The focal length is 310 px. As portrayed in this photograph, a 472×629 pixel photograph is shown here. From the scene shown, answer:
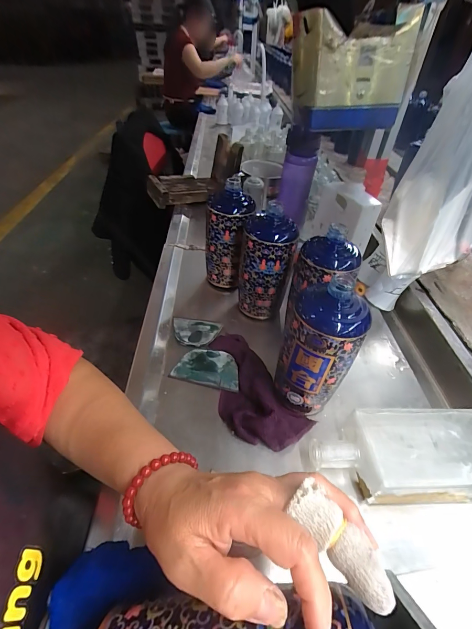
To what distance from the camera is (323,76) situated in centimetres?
45.1

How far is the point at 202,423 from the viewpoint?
1.299 ft

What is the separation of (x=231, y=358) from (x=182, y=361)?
7.0cm

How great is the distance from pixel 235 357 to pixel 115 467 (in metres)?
0.240

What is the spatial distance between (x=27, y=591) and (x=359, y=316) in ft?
1.097

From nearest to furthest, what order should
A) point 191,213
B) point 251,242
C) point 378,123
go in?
point 251,242
point 378,123
point 191,213

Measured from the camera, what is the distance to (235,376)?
43.7 centimetres

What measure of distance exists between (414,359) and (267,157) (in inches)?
28.31

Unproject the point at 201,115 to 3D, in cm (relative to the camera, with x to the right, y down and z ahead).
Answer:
(-19.0, -110.6, 174.0)

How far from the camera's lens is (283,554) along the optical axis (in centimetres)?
15.9

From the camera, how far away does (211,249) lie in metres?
0.547

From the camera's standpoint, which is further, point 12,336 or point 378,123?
point 378,123

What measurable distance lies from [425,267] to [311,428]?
0.259m

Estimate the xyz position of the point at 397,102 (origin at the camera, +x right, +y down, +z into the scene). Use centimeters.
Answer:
(24.4, -32.1, 47.5)

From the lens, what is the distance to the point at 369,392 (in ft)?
1.512

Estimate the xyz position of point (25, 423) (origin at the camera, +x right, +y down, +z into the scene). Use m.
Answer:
(-0.187, 0.097, 0.279)

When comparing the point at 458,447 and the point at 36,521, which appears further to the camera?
the point at 458,447

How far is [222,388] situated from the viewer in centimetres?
42.8

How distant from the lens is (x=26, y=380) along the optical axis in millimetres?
264

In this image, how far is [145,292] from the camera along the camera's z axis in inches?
60.81

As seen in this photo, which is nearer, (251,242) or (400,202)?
(400,202)

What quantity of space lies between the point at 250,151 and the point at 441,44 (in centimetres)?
68.6

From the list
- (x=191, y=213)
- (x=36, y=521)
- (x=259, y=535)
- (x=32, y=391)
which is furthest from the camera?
(x=191, y=213)
